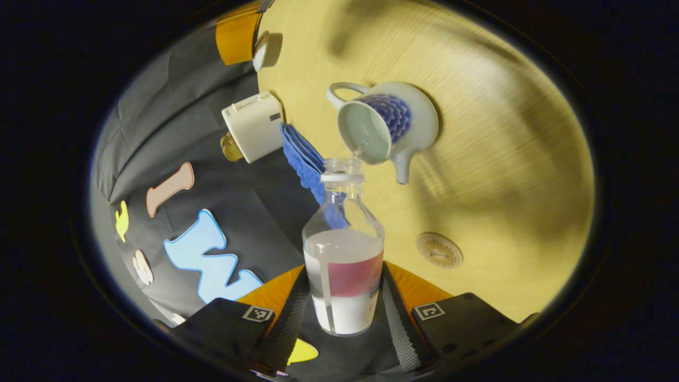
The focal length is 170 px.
> For this image, is pixel (316,180) less than 23 centimetres away from the camera?
no
> Which one is farther, camera-wise: the open teapot at (390,127) or pixel (246,257)?
pixel (246,257)
> For my depth test, please say which of pixel (337,289) and the coaster at (439,250) is the farther object.
the coaster at (439,250)
> How far is pixel (390,168) from me, looking through this camera?
23.3 centimetres
> Determine the distance from pixel (394,292) to pixel (366,183).
24.5 centimetres
> What distance separates the open teapot at (390,127) from the coaster at (439,250)?
24.7 centimetres
> Work out how far pixel (326,146) is from the camera's viewpoint.
34.9 centimetres
